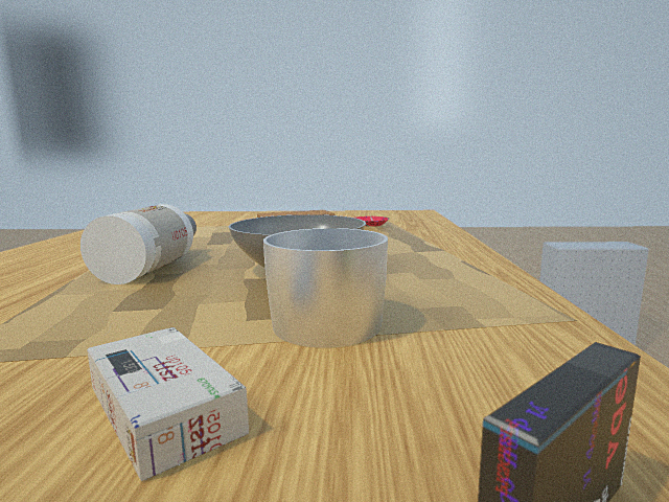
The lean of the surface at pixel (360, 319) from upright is 5°.
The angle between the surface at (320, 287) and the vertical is 3°.
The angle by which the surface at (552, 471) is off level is 90°.
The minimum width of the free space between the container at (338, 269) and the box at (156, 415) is 5.5 cm.
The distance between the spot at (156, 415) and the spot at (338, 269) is 11.4 cm.
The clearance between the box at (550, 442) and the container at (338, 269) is 11.9 cm.
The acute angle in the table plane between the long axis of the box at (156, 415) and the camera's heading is 39°.
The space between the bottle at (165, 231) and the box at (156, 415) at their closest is 16.1 cm.
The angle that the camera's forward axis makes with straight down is 78°.
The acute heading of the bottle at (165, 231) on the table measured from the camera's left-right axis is 83°.
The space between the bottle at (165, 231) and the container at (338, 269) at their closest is 13.9 cm.
